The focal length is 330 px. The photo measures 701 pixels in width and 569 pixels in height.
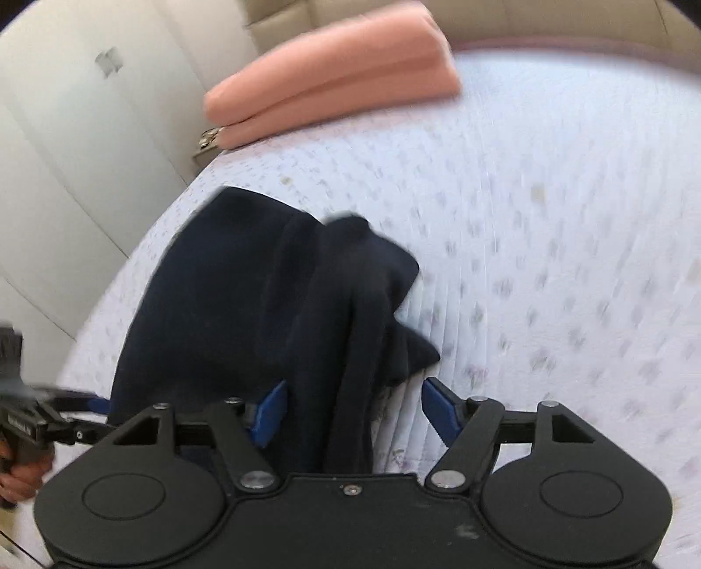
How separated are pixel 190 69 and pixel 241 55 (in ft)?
0.918

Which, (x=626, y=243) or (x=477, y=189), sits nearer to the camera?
(x=626, y=243)

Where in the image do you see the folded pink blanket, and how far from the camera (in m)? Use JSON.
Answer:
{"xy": [332, 83], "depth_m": 0.571}

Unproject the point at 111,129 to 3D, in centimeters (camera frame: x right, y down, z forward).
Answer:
(-103.4, -74.8, 93.3)

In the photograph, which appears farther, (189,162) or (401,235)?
(189,162)

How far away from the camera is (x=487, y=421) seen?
79 mm

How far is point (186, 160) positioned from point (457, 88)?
4.362ft

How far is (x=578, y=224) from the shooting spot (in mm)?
253

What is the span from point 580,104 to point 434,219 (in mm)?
451

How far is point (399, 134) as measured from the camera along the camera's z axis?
0.468m

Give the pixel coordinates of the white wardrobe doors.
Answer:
(65, 131)

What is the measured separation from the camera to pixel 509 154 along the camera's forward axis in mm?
353

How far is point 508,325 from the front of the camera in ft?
0.722

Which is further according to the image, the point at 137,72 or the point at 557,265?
the point at 137,72

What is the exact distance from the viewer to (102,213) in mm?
996

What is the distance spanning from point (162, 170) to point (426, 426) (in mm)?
1556

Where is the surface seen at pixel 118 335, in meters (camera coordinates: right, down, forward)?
(-0.356, 0.045, 0.393)

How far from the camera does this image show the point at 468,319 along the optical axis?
0.769 feet

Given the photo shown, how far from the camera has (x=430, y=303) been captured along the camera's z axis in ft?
0.835
